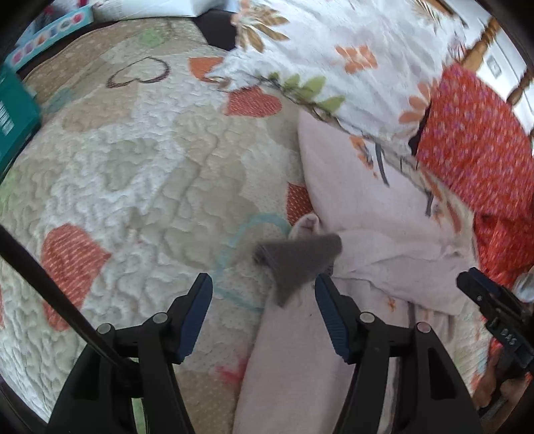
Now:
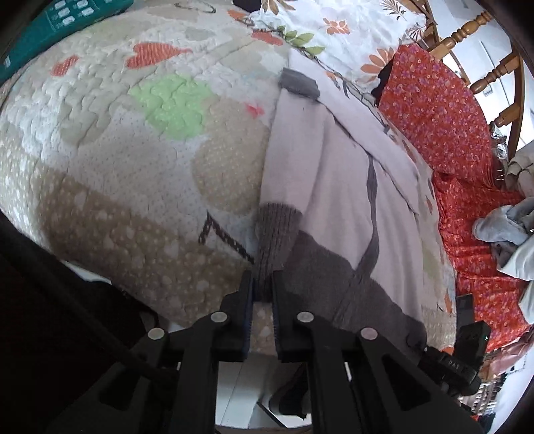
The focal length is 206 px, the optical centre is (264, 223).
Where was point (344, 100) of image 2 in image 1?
[384, 204]
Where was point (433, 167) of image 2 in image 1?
[474, 210]
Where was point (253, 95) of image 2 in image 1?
[232, 328]
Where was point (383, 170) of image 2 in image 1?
[427, 312]
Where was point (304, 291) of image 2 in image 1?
out of view
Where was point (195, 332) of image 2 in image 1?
on the gripper
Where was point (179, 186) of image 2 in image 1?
out of view
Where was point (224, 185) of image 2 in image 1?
out of view
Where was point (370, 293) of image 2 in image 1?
out of view
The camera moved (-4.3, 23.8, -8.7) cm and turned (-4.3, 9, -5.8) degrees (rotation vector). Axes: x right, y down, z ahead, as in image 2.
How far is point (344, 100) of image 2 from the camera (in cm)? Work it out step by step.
Match in image 1: (384, 204)
Lens distortion: too large to triangulate
Depth: about 36.6 cm
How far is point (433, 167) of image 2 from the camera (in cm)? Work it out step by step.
Match in image 1: (474, 210)
Lens distortion: too large to triangulate
Depth: about 66.0 cm
